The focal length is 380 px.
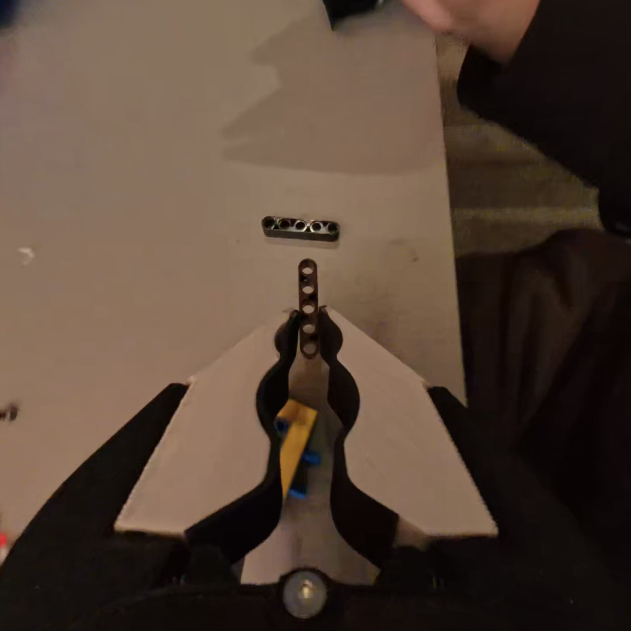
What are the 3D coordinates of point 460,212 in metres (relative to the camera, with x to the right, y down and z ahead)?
(0.374, -0.258, 1.030)

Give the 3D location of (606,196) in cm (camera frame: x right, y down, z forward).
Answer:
(19.9, -7.9, 27.4)

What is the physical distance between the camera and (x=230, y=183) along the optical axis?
0.213 m

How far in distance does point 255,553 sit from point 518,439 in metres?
0.195

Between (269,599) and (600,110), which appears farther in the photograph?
(600,110)

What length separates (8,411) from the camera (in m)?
0.174

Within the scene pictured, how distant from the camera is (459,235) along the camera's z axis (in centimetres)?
101.1

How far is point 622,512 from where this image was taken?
0.610 ft

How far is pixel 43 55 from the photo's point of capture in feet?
0.785

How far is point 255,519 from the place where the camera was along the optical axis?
0.066 metres

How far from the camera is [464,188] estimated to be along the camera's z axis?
1.049 meters

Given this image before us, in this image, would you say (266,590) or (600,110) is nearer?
(266,590)

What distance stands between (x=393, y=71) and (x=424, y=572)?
0.252 meters

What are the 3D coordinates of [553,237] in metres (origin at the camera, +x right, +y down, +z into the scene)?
(0.194, -0.062, 0.324)

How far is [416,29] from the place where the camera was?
0.791 feet

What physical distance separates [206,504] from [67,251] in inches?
7.41

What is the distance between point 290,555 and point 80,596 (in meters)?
0.128

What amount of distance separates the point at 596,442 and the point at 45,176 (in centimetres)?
34.3

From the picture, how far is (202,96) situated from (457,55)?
121.0 cm

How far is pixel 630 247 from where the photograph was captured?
29.5 cm
